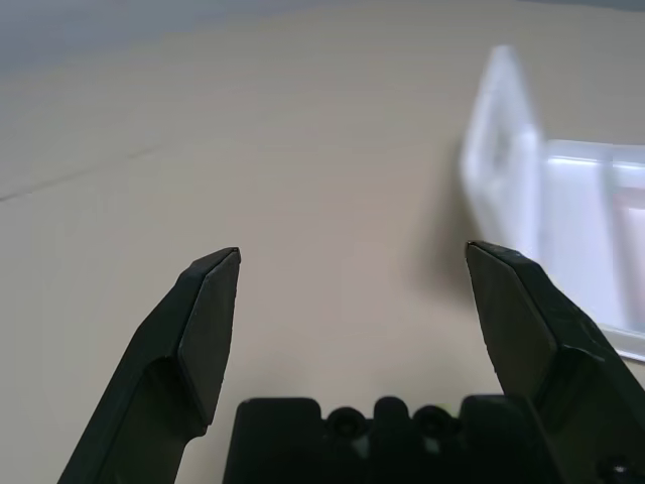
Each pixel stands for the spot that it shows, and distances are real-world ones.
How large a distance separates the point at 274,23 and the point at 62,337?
770mm

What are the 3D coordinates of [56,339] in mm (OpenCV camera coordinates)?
(-159, 56, 235)

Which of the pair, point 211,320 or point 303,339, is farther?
point 303,339

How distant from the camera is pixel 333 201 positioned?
316 mm

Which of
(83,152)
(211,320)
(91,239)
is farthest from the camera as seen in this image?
(83,152)

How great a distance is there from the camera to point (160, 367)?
0.08m

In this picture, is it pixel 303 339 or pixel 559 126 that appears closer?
pixel 303 339

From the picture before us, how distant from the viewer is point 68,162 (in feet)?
1.40

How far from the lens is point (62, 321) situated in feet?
0.81

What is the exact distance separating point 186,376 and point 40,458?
15.9 cm

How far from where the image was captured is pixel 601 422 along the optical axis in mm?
68

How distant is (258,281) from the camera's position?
0.835ft

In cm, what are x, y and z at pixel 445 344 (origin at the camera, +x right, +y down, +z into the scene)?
(6.3, 5.1, 20.4)

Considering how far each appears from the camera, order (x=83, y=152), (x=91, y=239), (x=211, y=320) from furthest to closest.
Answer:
(x=83, y=152) > (x=91, y=239) > (x=211, y=320)

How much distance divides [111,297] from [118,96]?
0.45 m

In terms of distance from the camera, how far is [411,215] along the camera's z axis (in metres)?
0.29

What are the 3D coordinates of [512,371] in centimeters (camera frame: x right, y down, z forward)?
(4.4, 2.9, 9.1)

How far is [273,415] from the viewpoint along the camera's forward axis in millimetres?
63

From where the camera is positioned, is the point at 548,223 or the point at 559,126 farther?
the point at 559,126

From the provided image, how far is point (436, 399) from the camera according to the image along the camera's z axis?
0.599 feet

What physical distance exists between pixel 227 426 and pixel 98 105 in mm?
549

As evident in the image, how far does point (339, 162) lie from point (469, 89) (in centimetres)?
21.6
